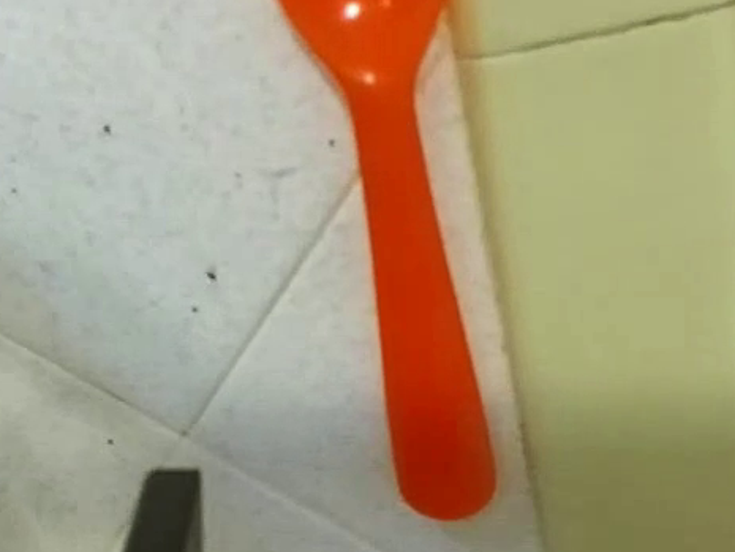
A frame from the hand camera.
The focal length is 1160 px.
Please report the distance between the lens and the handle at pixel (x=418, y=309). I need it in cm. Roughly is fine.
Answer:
25 centimetres
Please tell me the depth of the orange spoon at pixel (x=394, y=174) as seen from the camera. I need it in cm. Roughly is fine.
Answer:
23 centimetres
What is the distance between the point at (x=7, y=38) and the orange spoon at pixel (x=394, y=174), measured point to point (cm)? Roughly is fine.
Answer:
8 centimetres
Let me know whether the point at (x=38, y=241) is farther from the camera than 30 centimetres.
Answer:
No
